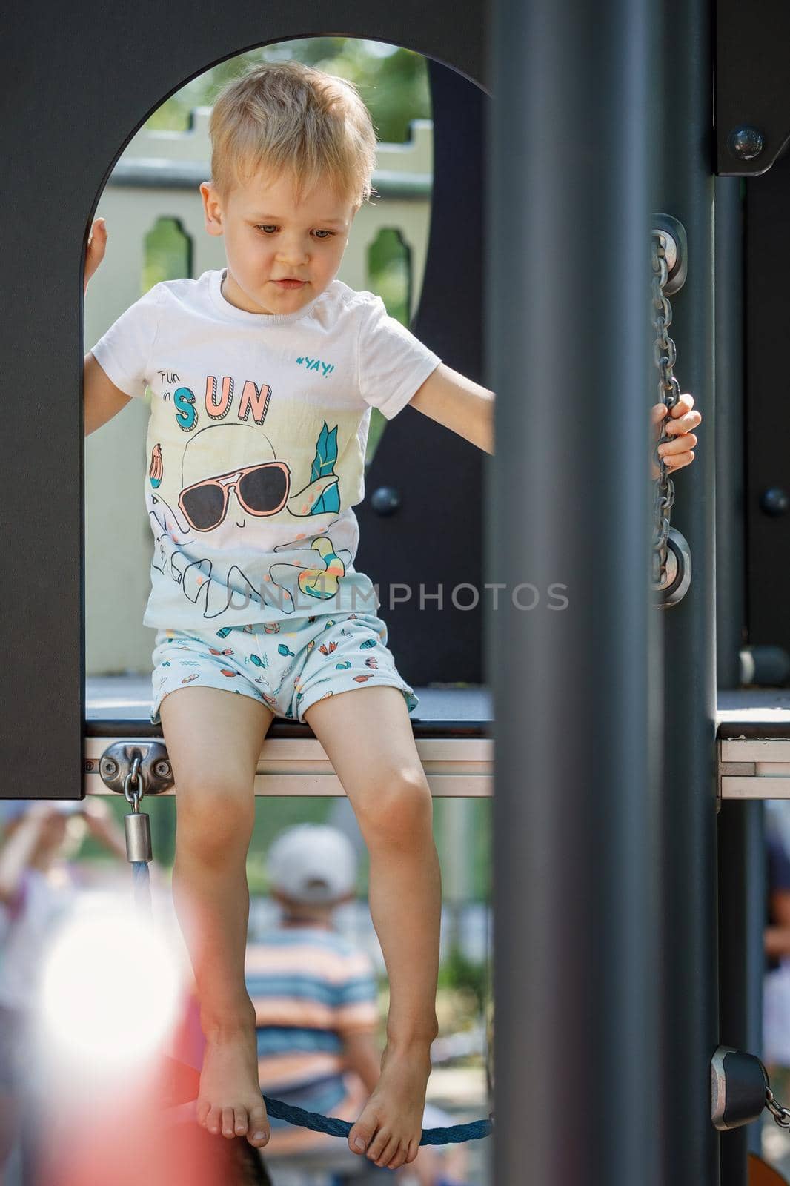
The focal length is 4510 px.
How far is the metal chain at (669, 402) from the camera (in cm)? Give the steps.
Edges: (665, 230), (667, 586)
True span ~ 25.3 cm
Span in pixels = sqrt((667 - 665)**2 + (586 - 230)**2) = 356 px
Depth = focal length * true span / span in pixels = 4510 * 25.3 / 356 = 320.5 cm
